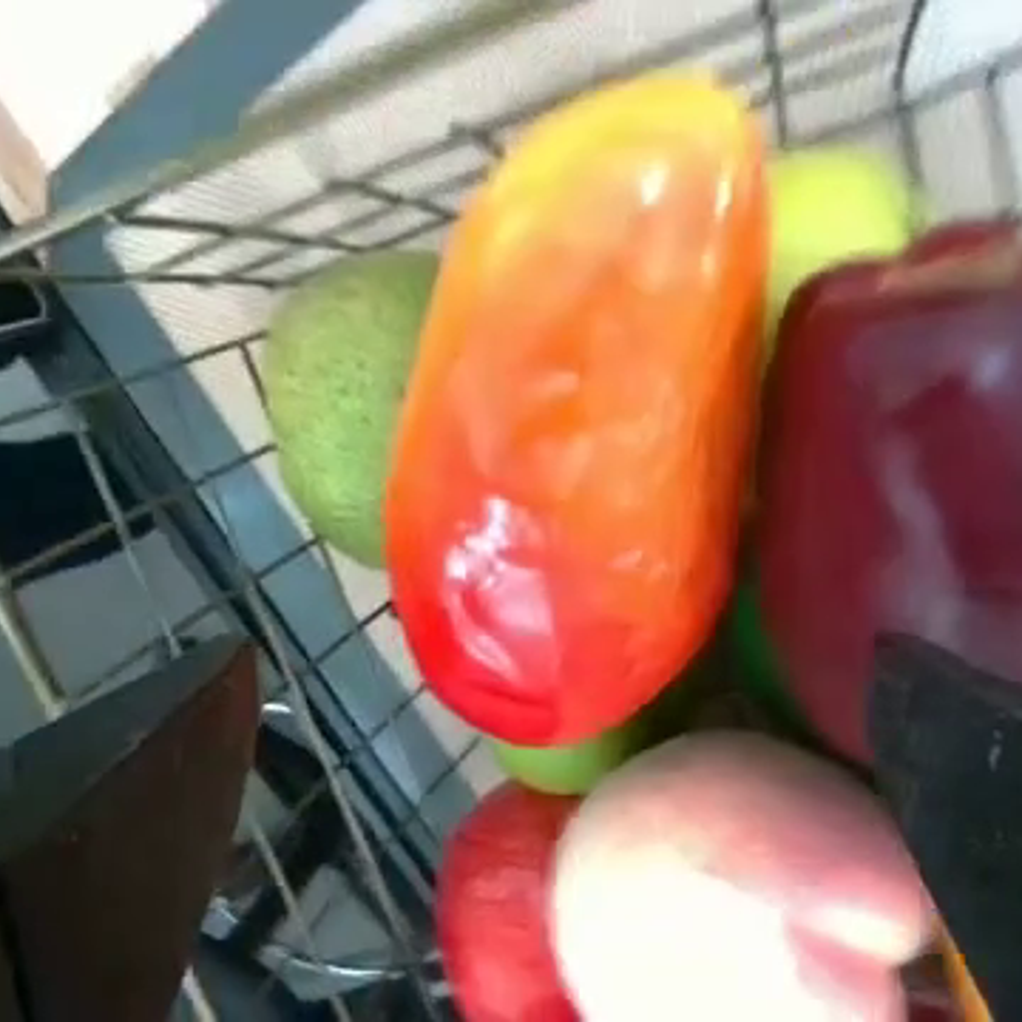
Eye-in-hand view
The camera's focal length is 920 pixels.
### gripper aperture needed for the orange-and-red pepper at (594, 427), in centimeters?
roughly 5.4 centimeters

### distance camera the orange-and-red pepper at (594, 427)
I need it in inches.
roughly 5.3 inches

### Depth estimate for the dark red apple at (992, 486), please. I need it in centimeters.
roughly 11.8 centimeters

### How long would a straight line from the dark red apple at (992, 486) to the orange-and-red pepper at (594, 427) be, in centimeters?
roughly 5.3 centimeters

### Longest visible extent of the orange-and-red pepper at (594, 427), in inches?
roughly 4.3 inches

